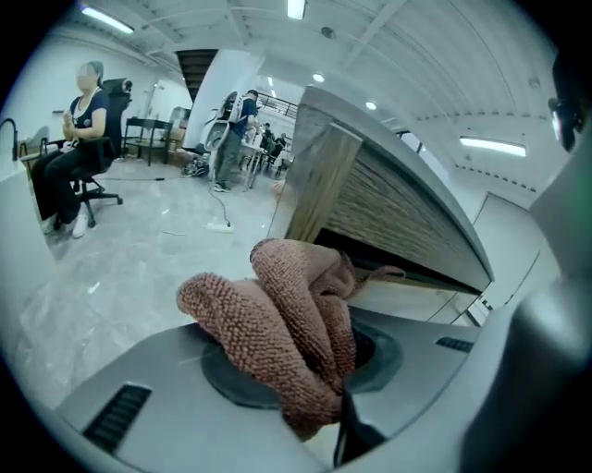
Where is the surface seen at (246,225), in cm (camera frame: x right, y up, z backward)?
(-52.1, 9.8, -138.5)

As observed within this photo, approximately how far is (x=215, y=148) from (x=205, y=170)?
2.060ft

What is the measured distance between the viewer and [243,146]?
2.03 metres

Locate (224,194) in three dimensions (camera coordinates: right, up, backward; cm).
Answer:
(-101.6, 57.1, -178.0)

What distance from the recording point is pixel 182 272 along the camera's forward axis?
0.70 metres

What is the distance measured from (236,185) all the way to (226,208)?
3.072 ft

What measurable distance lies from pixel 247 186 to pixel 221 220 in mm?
1275

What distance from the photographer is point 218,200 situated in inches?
62.53

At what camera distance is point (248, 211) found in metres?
1.65

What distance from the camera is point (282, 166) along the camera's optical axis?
3.12m

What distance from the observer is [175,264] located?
0.71 m

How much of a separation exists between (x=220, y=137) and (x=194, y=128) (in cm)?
120.5

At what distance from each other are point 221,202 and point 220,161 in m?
0.78

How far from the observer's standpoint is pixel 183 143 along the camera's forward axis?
1962 millimetres

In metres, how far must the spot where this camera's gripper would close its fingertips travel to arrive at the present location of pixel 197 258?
1.02

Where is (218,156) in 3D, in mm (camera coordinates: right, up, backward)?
(-1178, 1186, -1778)

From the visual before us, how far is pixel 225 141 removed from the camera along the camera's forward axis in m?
1.68

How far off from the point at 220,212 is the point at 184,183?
0.97m

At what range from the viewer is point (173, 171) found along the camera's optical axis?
1832 millimetres
